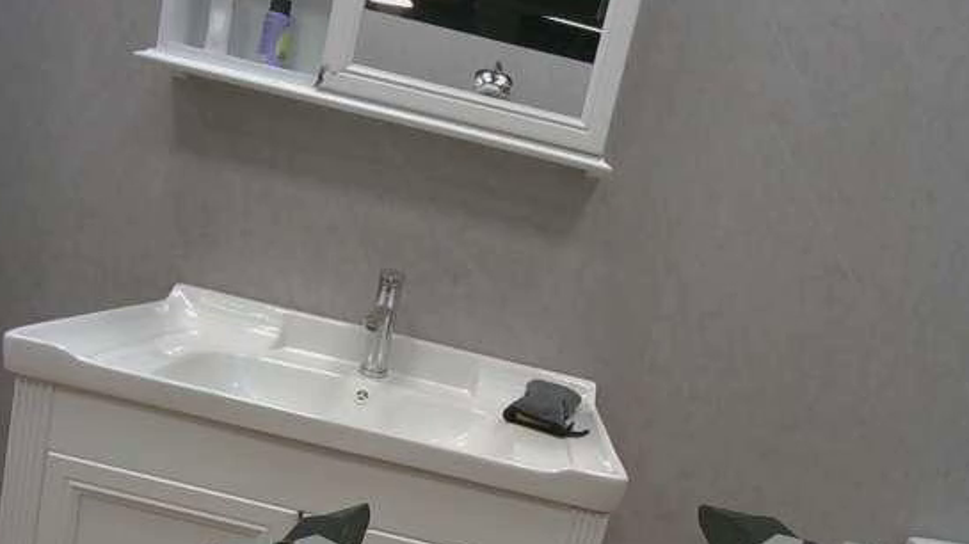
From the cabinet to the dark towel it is 71 cm.
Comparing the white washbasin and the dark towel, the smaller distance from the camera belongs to the white washbasin.
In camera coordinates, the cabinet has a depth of 111 cm.
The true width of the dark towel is 12 cm.
